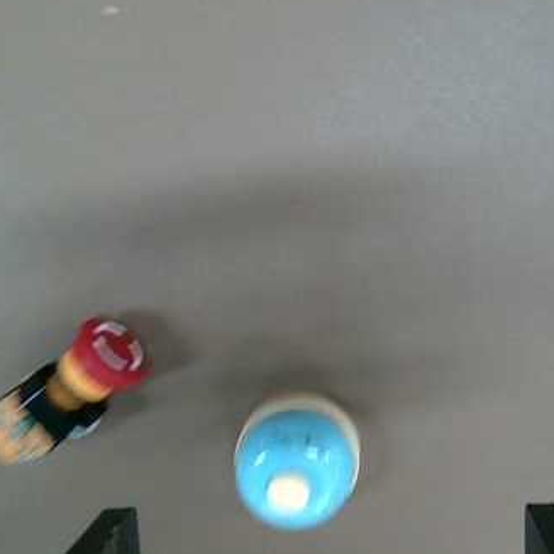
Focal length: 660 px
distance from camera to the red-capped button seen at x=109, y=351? 12.2 in, roughly.
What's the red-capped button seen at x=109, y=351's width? About 1.5 in.
